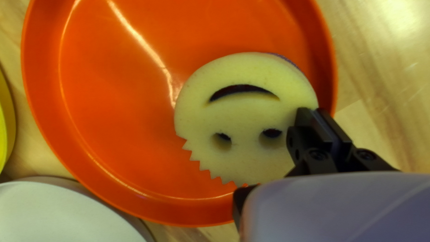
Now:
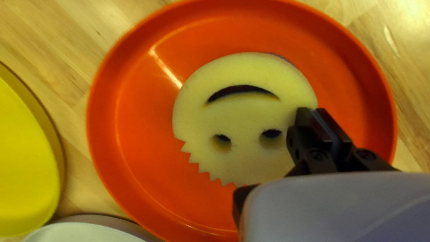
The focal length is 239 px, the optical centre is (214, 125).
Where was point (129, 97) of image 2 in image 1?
[84, 41]
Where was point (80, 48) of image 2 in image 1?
out of view
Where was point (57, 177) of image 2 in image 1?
[5, 128]
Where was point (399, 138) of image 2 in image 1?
[359, 98]
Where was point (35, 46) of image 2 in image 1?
out of view
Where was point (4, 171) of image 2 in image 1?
out of view
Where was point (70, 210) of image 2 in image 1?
[24, 172]
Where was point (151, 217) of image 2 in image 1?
[108, 178]
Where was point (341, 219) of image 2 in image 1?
on the gripper
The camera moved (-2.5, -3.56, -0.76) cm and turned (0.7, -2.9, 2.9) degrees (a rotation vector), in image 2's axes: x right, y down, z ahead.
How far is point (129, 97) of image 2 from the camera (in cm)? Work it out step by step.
Same point in image 1: (84, 41)
Lens distortion: small
With the camera's turn undone = (84, 41) rotated by (-0.7, 2.9, -2.9) degrees = (96, 53)
Parallax in y = 53 - 97 = -44 px
Pixels from centre = 53 - 125 = -72 px
Depth = (focal length * move down - pixels from centre * move ahead) / parallax = (239 * (-3.56) - (-72) * (-0.76)) / (-44) = (-850.84 - 54.72) / (-44) = -905.56 / (-44) = 20.6 cm
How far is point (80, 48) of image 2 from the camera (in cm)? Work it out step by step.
Same point in image 1: out of view, so can't triangulate
Estimated depth: about 20.4 cm
